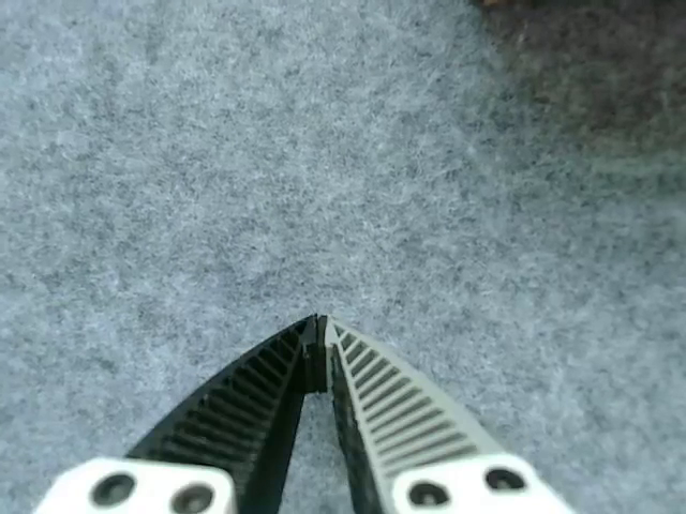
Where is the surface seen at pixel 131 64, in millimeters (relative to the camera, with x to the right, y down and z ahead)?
(-53, -49, 129)

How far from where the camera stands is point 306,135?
0.407ft

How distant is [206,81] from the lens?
12.6 centimetres

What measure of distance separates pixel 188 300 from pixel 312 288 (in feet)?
0.11

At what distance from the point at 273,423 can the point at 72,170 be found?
0.09 m

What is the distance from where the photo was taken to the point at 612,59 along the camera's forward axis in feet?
0.38

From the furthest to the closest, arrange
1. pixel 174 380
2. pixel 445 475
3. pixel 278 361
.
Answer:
1. pixel 174 380
2. pixel 278 361
3. pixel 445 475

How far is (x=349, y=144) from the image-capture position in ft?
0.40

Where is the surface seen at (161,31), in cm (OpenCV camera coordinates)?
(-4.5, -5.7, 12.7)

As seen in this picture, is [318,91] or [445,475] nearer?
[445,475]

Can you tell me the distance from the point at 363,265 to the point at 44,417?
3.83 inches

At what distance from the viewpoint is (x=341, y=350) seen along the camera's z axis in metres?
0.11

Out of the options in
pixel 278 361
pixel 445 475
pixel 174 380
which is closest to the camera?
pixel 445 475

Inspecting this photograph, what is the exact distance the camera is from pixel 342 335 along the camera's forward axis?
0.371ft

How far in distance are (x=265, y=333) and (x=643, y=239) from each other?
9.6cm

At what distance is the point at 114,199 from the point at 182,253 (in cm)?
2.4

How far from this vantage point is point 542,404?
12.1 centimetres

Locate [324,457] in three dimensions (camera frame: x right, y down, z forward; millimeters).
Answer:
(-3, 53, 126)

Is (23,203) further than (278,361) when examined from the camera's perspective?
Yes

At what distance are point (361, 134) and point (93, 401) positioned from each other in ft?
0.33

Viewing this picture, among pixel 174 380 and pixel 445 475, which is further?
pixel 174 380

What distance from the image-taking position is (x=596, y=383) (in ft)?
0.39

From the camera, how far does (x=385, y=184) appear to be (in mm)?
122
